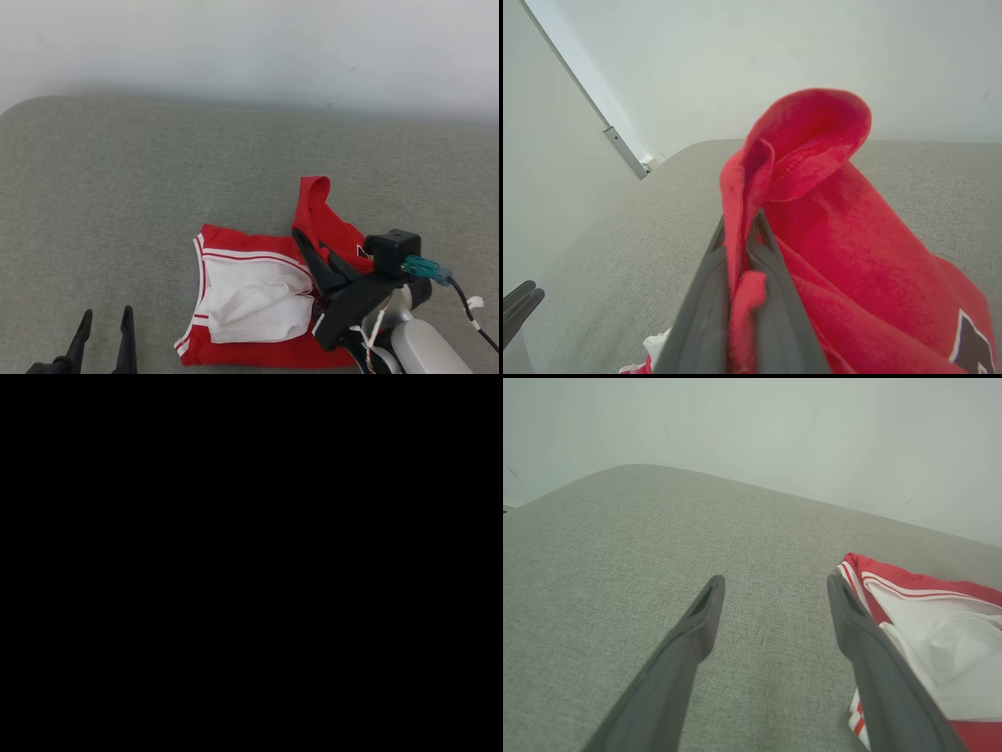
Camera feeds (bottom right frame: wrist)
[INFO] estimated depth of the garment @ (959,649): 17.5 cm
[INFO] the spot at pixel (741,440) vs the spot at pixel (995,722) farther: the spot at pixel (741,440)
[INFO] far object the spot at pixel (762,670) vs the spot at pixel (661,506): the spot at pixel (661,506)
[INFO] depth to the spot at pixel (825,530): 33.3 cm
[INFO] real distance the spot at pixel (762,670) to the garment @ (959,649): 15.5 cm
